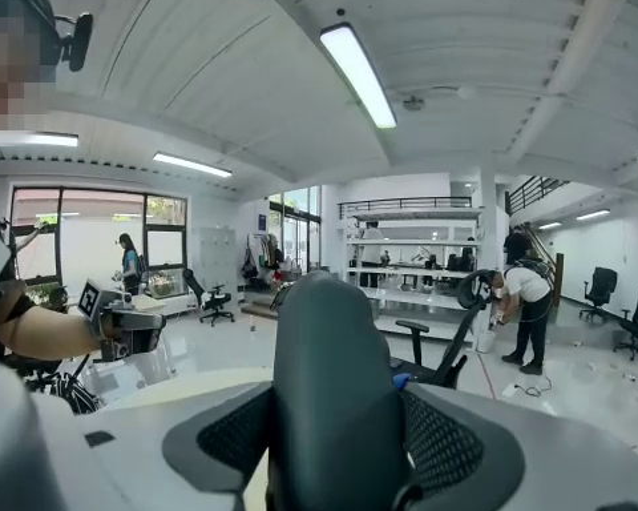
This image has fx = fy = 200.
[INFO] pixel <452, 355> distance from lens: 0.63 meters.
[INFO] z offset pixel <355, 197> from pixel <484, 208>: 6.34 meters.
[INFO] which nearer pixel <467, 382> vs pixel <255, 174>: Pixel <467, 382>.
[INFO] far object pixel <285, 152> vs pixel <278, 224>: Pixel <278, 224>.
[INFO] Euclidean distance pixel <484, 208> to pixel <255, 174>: 4.06 meters.
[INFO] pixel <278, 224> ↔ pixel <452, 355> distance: 6.25 meters.
